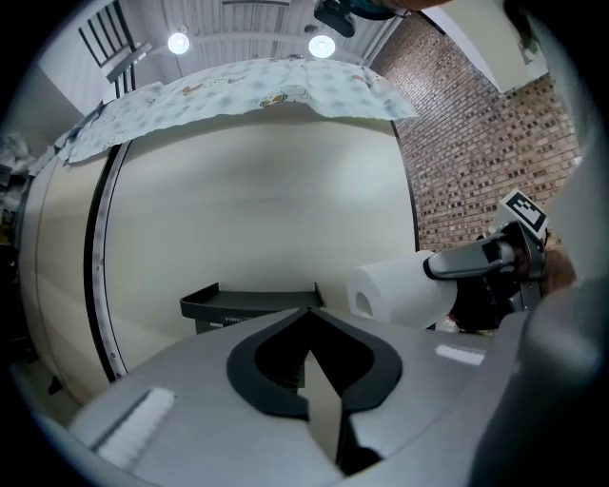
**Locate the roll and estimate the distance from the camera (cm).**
[400, 289], 12 cm

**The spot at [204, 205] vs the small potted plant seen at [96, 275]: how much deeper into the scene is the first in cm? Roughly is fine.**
can't see any small potted plant

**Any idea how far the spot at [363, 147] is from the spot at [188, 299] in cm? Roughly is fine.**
42 cm

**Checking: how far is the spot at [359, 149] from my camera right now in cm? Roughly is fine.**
27 cm

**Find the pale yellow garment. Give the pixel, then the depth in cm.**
pale yellow garment not visible

